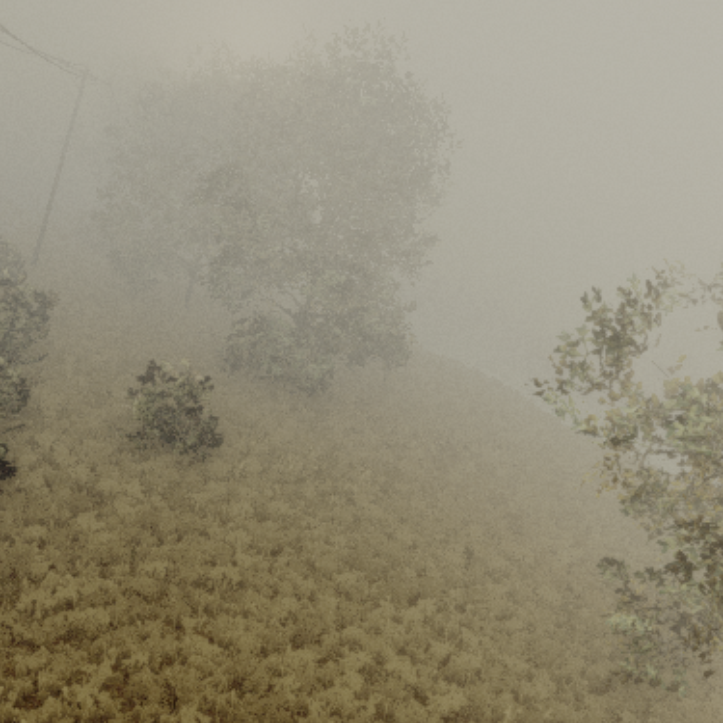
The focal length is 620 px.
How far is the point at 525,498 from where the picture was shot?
2320 cm

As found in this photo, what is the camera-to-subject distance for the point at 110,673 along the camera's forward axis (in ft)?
30.7

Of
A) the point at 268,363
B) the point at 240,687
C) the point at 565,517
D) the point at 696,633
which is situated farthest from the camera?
the point at 268,363

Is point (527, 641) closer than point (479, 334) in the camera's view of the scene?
Yes

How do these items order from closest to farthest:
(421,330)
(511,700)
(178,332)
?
(511,700) < (178,332) < (421,330)

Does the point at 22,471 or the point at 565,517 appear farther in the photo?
the point at 565,517

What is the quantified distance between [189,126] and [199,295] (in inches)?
457

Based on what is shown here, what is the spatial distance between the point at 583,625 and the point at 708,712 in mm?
3141

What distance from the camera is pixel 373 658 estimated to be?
12066 mm

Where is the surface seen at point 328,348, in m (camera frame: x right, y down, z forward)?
(-1.44, -0.45, 26.90)

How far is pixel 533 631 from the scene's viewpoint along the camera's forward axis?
48.9 ft

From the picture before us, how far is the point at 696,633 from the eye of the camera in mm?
8106

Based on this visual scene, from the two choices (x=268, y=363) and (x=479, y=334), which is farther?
(x=479, y=334)

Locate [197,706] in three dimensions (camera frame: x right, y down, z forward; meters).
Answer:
(-2.69, 5.67, 9.54)

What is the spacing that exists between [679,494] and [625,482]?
595 centimetres

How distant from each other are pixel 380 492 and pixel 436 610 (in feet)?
18.6

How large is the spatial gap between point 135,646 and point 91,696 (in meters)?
1.03

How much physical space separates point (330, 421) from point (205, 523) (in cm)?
1095

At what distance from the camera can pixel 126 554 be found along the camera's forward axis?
13.4m

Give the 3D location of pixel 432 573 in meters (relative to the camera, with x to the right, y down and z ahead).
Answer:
(1.81, 5.47, 15.32)
